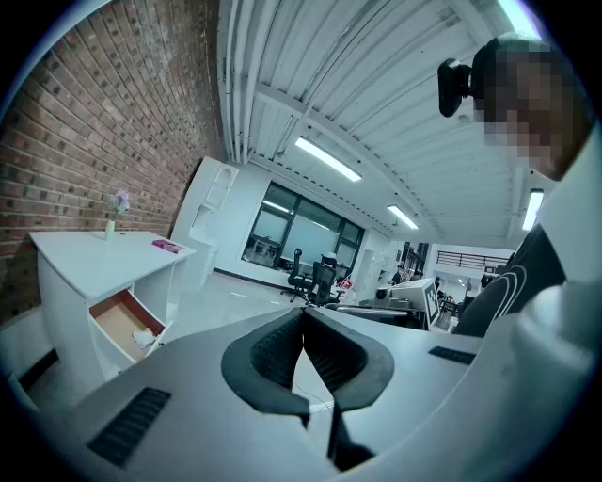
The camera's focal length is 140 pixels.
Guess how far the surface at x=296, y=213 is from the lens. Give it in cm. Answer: 425.2 cm
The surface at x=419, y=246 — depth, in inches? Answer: 182.1 in
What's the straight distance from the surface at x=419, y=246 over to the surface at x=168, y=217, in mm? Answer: 7188 mm
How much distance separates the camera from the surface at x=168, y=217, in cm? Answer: 157.1 cm
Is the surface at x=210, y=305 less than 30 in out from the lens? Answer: nope
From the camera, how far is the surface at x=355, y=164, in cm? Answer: 255.8 cm
